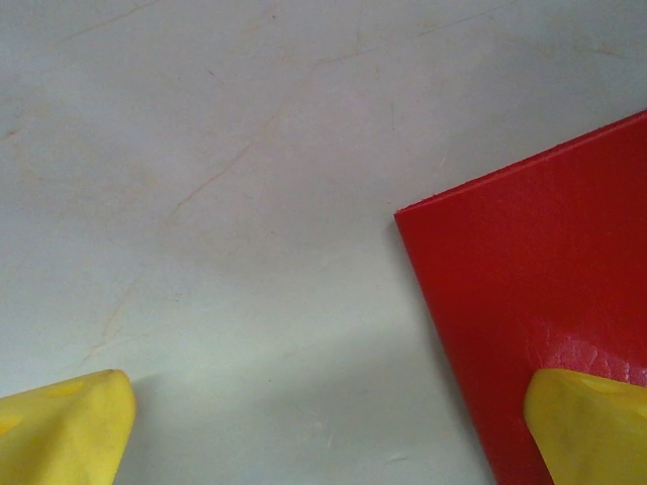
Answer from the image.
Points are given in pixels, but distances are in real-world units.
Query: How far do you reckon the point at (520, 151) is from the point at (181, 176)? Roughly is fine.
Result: 9 centimeters
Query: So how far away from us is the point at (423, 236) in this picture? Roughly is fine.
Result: 10 centimeters
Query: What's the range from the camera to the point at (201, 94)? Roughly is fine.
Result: 10 centimeters
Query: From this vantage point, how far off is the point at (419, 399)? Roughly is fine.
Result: 11 centimeters
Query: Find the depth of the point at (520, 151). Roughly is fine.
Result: 10 centimeters
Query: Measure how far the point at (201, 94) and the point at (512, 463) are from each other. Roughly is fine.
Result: 12 centimeters
